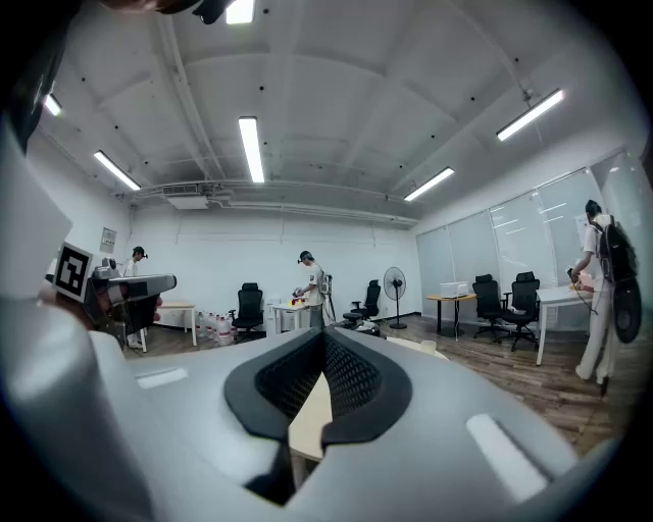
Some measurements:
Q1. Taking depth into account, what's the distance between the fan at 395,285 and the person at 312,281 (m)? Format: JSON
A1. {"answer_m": 2.20}

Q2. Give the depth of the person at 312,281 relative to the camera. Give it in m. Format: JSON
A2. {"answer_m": 2.57}

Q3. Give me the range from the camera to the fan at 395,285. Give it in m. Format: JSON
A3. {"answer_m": 3.56}

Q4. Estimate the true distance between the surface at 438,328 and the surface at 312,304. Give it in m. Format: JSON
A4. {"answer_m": 2.72}

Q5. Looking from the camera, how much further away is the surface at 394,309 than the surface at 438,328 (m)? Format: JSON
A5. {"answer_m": 1.50}

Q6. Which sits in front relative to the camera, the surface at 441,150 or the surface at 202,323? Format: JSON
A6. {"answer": "surface at 441,150"}

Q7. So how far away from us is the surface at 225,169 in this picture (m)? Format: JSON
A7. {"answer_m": 3.04}

